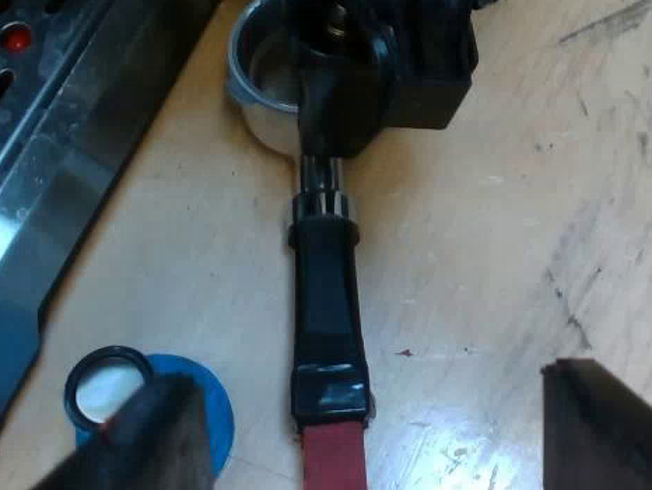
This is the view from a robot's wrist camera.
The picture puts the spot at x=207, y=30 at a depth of 13.8 inches.
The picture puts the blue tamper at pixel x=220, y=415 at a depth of 11.1 inches.
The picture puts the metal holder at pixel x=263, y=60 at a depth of 12.9 inches.
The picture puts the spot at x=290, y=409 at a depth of 11.6 inches.
